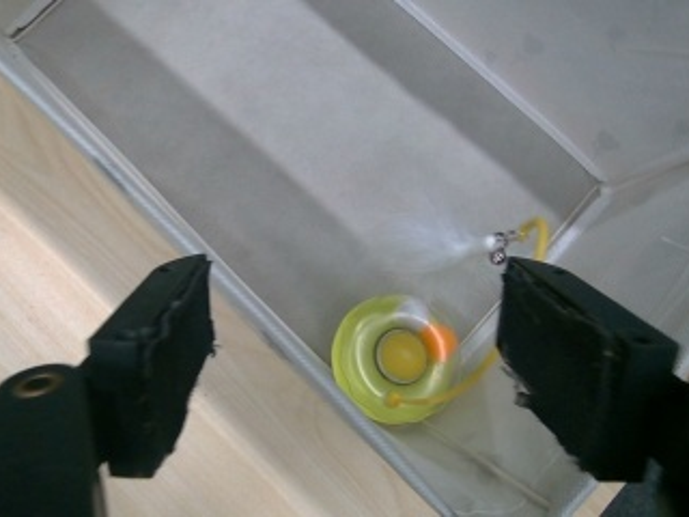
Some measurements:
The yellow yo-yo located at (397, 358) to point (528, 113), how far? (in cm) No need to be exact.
I'd say 24 centimeters.
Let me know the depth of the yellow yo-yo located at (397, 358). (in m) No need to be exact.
Estimated at 0.31 meters.
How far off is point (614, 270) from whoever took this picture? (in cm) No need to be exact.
Estimated at 29 centimeters.
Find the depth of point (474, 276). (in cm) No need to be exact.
Around 38 centimeters.
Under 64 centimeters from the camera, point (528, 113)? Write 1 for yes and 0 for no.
1
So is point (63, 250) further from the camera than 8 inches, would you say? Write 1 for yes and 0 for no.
1
